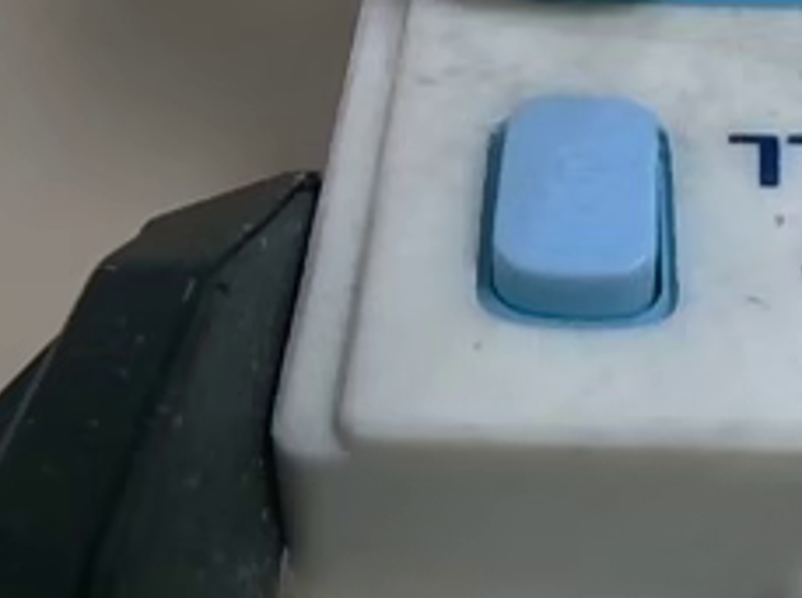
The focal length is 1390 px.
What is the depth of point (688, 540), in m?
0.090
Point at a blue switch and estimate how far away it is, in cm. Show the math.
Location: (579, 253)
Edges: (488, 209), (667, 209)
Size in pixels = 667 - 488 = 179 px
Real size: about 1.2 cm
Distance = focal length * real size / size in pixels = 1390 * 1.2 / 179 = 9.3 cm
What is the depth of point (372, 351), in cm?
8.7
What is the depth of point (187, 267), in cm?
8.3
